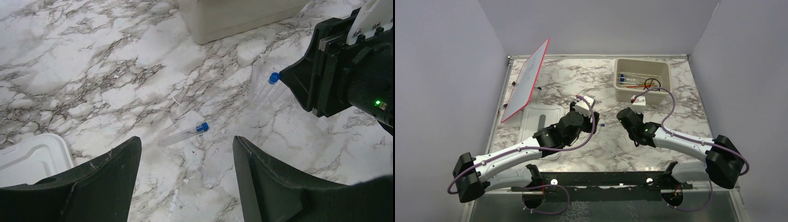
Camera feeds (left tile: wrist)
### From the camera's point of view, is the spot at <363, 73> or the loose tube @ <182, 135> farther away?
The loose tube @ <182, 135> is the more distant one.

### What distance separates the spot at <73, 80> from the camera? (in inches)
Somewhere near 14.9 in.

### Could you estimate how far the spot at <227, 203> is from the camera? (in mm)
317 mm or so.

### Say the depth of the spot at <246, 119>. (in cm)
Roughly 36.8 cm from the viewpoint.

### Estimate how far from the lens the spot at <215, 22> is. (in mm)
Roughly 362 mm.

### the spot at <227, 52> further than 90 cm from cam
No.

